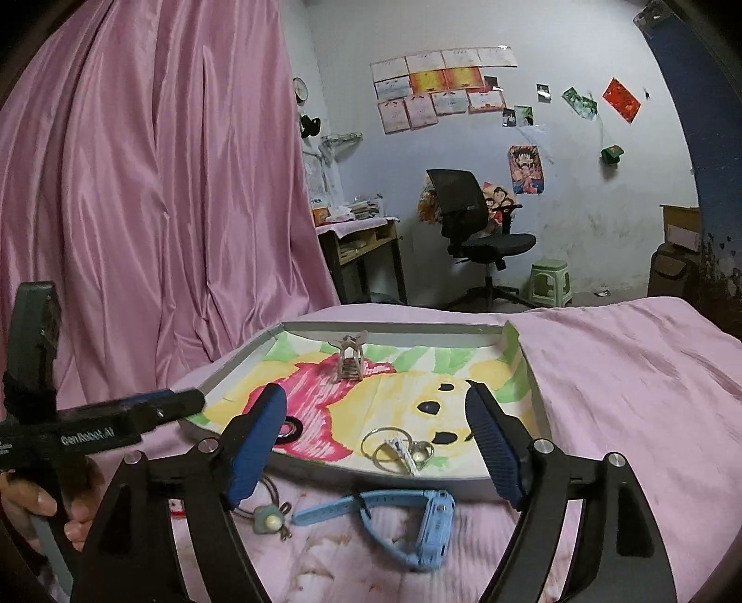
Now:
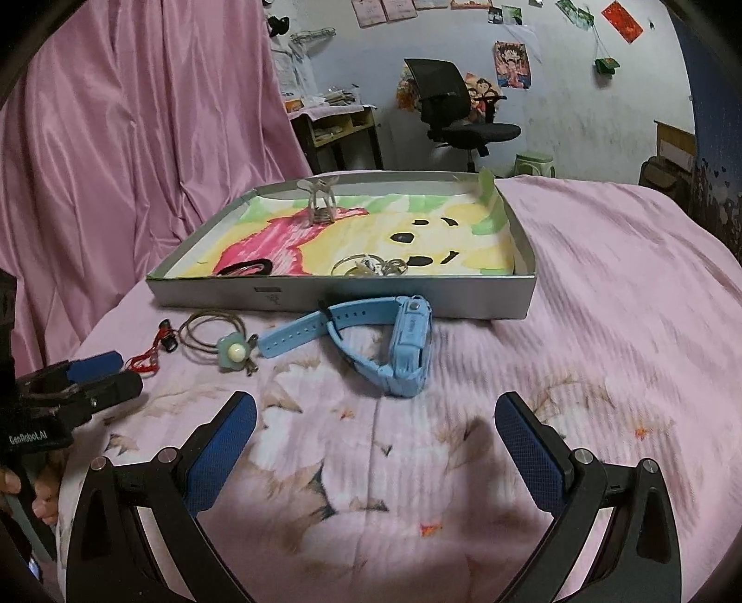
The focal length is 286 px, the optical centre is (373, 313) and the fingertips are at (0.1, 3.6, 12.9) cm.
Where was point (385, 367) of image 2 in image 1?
[412, 556]
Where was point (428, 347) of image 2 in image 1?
[449, 536]
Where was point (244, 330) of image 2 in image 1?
[277, 494]
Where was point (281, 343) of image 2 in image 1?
[314, 518]
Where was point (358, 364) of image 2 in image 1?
[387, 550]
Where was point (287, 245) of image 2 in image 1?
[316, 402]
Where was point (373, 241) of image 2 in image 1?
[401, 413]
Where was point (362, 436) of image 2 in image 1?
out of view
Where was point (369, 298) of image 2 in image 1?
[399, 489]
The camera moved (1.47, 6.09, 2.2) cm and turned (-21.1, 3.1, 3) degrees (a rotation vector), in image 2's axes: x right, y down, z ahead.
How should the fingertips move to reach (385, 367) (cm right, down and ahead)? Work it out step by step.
Same point in image 1: (412, 556)
Lens distortion: too large to triangulate
Depth ≈ 14.2 cm
Right of the camera = (x − centre x) × depth ÷ focal length = (385 − 373) × 14.2 ÷ 286 = 0.6 cm
Down from the camera = (y − centre y) × depth ÷ focal length = (367 − 313) × 14.2 ÷ 286 = 2.7 cm
From the fingertips = (right, down, depth) − fingertips = (0.6, 2.7, 14.2) − (0.1, 3.6, 12.9) = (0.5, -0.9, 1.3) cm
Would closing now pinch that exact spot? maybe
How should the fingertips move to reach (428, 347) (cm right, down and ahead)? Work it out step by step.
Same point in image 1: (449, 536)
Lens distortion: too large to triangulate
Depth ≈ 15.3 cm
Right of the camera = (x − centre x) × depth ÷ focal length = (428 − 373) × 15.3 ÷ 286 = 2.9 cm
Down from the camera = (y − centre y) × depth ÷ focal length = (347 − 313) × 15.3 ÷ 286 = 1.8 cm
From the fingertips = (right, down, depth) − fingertips = (2.9, 1.8, 15.3) − (0.1, 3.6, 12.9) = (2.8, -1.8, 2.4) cm
Would closing now pinch that exact spot? no
